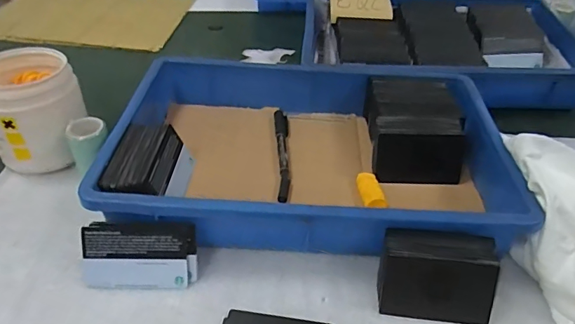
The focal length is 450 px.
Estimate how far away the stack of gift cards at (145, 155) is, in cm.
42.5
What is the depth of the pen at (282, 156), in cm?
49.0
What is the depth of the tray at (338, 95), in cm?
46.4
